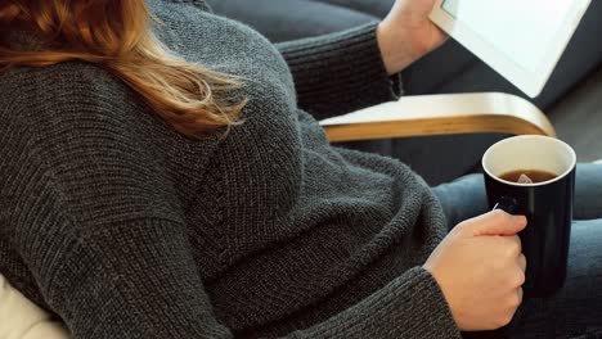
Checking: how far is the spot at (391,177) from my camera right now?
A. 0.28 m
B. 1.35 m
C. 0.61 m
B. 1.35 m

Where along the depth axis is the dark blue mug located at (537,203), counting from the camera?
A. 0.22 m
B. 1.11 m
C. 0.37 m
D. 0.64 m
B. 1.11 m

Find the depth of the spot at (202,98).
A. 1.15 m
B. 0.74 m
A. 1.15 m

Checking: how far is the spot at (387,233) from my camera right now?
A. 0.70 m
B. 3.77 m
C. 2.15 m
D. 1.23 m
D. 1.23 m

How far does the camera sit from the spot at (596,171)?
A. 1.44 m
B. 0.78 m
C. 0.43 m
A. 1.44 m

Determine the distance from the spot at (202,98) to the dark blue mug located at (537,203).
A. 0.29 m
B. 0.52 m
A. 0.29 m

